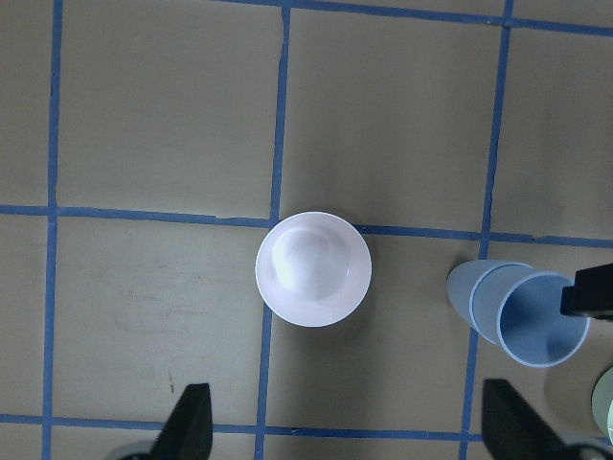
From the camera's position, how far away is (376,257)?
1.651 feet

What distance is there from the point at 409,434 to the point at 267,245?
28.1 centimetres

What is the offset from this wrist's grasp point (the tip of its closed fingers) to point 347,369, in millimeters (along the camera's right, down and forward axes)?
(32, 101, 352)

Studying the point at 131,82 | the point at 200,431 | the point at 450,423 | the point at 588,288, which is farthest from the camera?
the point at 450,423

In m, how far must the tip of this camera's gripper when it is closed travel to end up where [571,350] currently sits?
0.293

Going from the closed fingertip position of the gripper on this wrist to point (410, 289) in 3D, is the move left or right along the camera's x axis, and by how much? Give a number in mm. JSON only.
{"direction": "right", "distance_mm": 103}

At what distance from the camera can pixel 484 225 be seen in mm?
505

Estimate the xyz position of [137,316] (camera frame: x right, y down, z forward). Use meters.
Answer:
(-0.192, 0.095, 0.497)

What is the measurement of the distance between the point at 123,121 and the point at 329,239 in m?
0.258

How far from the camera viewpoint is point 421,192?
499 millimetres

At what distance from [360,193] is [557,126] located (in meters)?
0.235

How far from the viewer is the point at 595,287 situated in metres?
0.292

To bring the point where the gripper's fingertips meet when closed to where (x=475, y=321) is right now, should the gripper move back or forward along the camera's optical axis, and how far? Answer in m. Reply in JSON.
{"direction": "forward", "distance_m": 0.251}

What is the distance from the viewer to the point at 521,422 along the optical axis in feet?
0.390

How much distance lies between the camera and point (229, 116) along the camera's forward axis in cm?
48.4

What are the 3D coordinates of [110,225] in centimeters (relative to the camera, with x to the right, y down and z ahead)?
(-21.8, -0.7, 48.8)

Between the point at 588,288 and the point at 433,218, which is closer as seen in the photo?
the point at 588,288

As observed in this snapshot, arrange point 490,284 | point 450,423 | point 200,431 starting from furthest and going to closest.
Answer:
1. point 450,423
2. point 490,284
3. point 200,431

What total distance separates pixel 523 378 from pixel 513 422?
45.9 centimetres

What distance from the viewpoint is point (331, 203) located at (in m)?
0.496

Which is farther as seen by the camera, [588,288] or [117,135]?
[117,135]

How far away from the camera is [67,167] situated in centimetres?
48.1

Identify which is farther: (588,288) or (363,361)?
(363,361)

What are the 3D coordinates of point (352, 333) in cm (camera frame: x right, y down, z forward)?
(5.0, 11.7, 50.9)

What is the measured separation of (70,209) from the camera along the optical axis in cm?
48.4

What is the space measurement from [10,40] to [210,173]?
0.825ft

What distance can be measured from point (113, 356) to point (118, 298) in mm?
67
